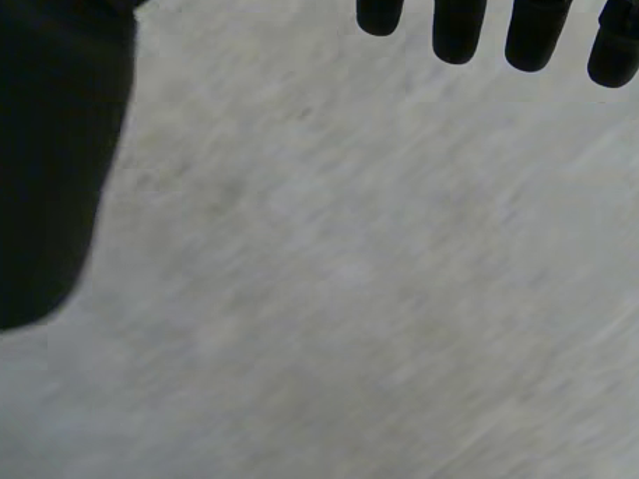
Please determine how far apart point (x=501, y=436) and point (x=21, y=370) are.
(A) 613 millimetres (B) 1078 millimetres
A
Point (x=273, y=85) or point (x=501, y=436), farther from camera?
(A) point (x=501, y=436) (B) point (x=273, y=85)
A
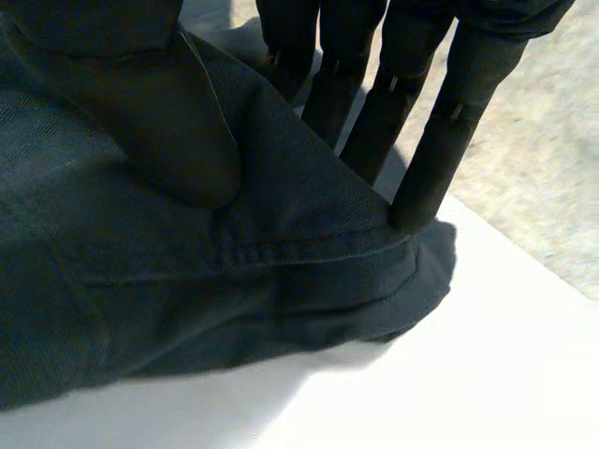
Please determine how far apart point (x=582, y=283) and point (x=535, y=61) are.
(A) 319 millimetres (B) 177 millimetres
A
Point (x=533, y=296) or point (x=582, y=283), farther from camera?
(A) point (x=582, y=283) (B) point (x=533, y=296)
A
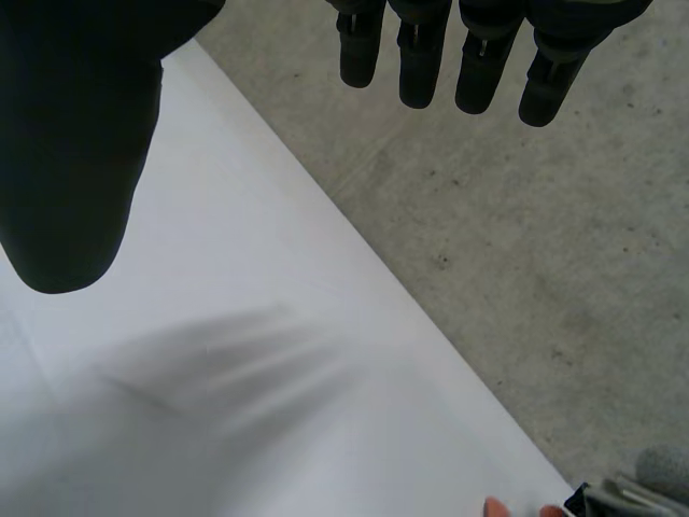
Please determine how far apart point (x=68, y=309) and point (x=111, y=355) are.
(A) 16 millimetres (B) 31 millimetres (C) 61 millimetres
B
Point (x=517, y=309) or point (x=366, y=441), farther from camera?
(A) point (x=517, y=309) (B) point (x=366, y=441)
A
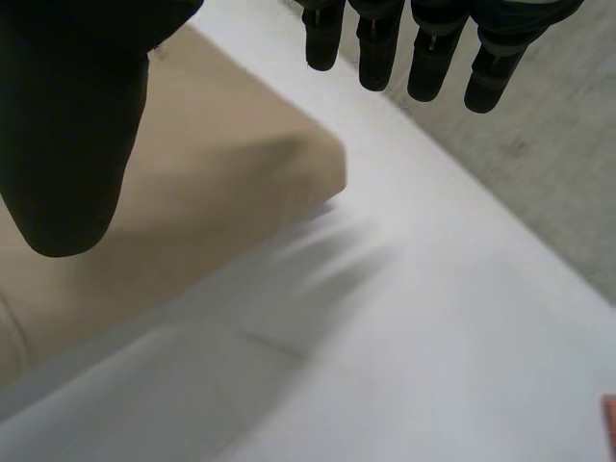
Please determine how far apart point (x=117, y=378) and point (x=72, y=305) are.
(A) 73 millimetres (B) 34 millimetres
B
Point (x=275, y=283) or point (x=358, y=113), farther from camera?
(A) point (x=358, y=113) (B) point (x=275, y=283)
A
